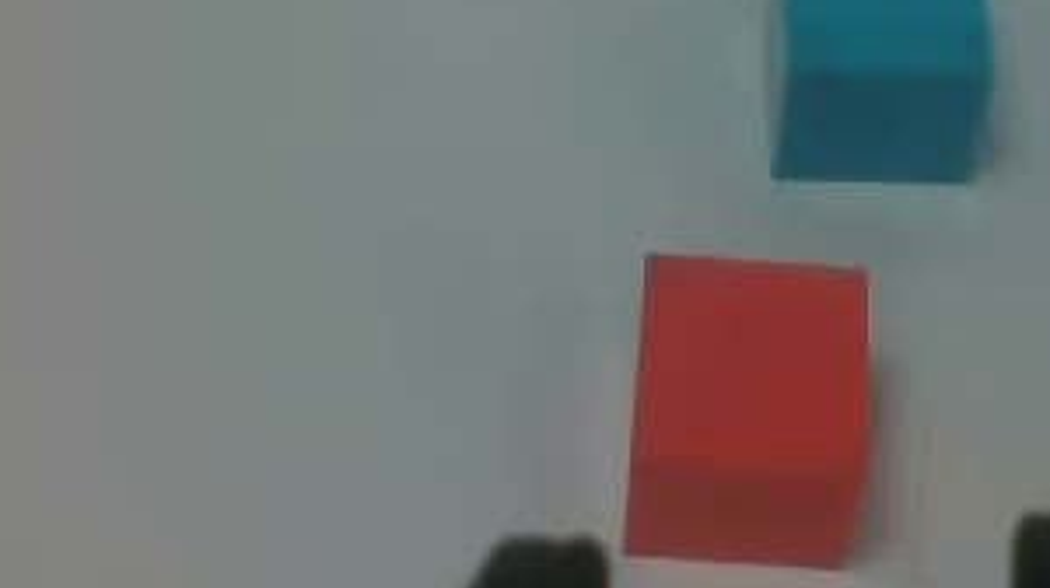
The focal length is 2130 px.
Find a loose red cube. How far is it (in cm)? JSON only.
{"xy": [750, 411], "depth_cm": 36.2}
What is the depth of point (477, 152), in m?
0.44
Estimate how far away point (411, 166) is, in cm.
43.2
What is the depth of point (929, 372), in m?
0.41
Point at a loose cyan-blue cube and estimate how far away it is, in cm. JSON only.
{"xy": [880, 43], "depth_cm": 41.0}
